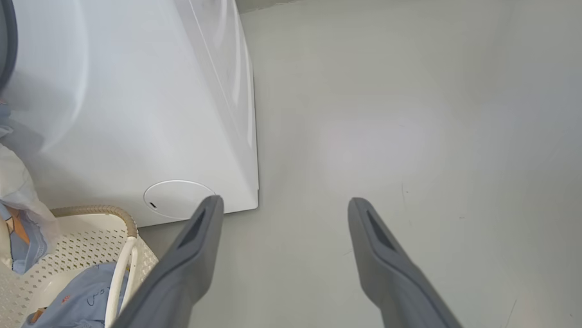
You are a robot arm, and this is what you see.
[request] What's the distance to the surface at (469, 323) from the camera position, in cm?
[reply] Roughly 38.4 cm.
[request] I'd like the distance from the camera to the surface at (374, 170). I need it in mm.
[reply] Looks like 530 mm.
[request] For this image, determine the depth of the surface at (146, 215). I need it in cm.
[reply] Approximately 48.3 cm.
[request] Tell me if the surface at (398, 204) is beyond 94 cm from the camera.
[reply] No
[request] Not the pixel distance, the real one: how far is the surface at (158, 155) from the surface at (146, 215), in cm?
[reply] Close to 15.1 cm.
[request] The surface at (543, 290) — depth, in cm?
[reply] 39.4 cm.
